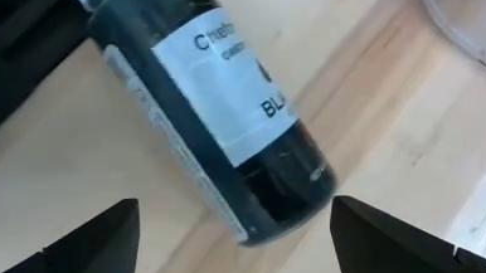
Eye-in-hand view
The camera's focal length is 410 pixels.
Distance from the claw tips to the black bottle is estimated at 3.2 centimetres.
